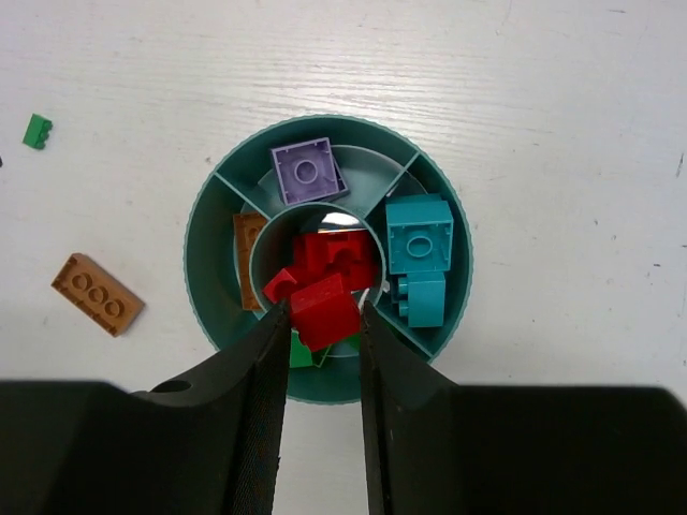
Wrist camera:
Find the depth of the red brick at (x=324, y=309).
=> Around 5.3 inches
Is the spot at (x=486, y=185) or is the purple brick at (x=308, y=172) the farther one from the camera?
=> The spot at (x=486, y=185)
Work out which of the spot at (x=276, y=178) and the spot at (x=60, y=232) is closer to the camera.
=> The spot at (x=276, y=178)
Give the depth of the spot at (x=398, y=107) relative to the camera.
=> Around 11.6 inches
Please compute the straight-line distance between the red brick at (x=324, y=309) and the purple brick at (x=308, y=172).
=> Around 4.7 inches
